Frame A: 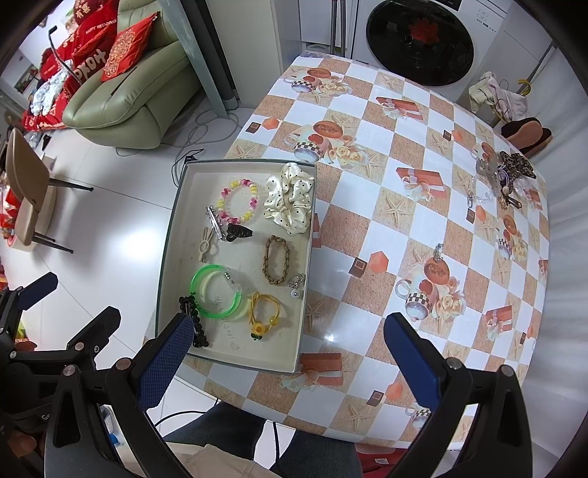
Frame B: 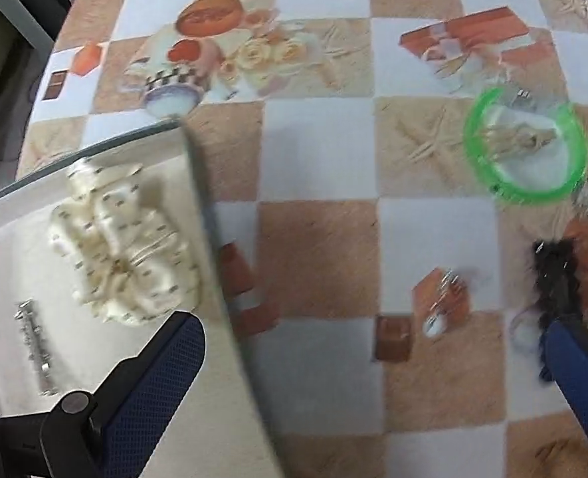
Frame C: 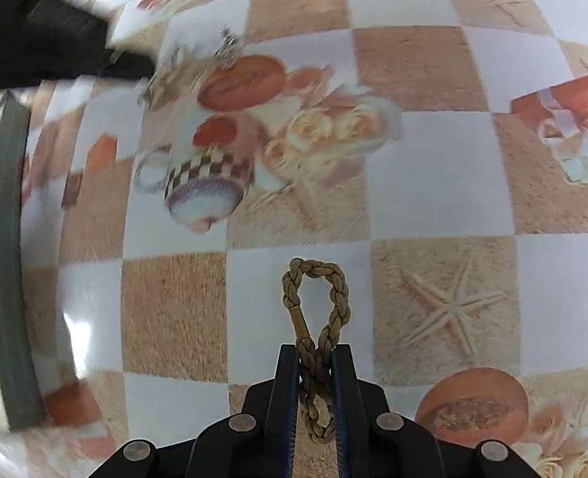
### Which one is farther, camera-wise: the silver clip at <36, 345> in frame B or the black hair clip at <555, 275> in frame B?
silver clip

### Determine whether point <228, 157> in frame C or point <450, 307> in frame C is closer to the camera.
point <450, 307> in frame C

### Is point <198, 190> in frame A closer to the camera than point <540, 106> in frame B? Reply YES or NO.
NO

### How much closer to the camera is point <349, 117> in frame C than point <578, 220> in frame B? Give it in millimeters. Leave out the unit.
39

